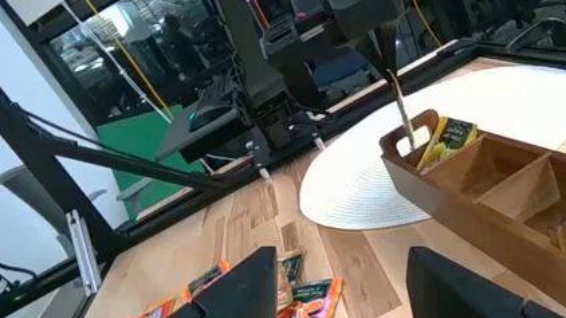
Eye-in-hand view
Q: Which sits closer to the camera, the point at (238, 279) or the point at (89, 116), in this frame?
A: The point at (238, 279) is nearer.
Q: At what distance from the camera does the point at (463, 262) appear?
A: The point at (463, 262) sits about 33.0 cm away.
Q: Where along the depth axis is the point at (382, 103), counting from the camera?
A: Its depth is about 78.4 cm.
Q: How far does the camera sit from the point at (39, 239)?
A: I'd estimate 278.5 cm.
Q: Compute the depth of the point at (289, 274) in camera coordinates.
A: I'd say 43.9 cm.
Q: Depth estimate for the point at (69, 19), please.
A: 392.6 cm, roughly.
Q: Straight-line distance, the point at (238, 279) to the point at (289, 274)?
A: About 36.9 cm apart.
